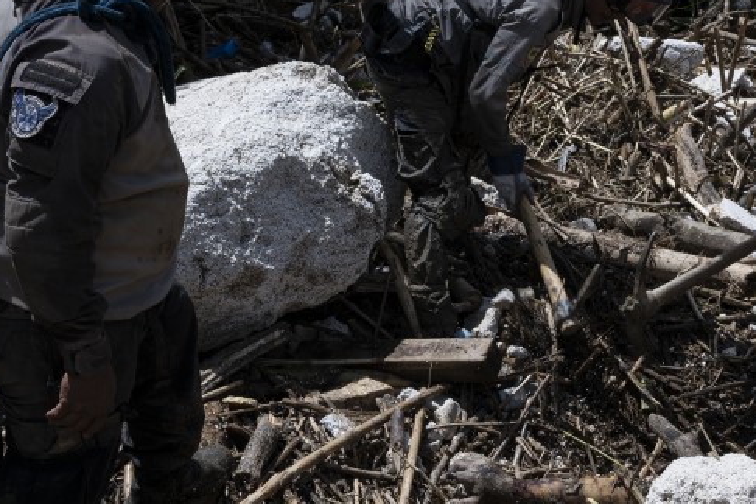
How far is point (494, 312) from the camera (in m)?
4.941
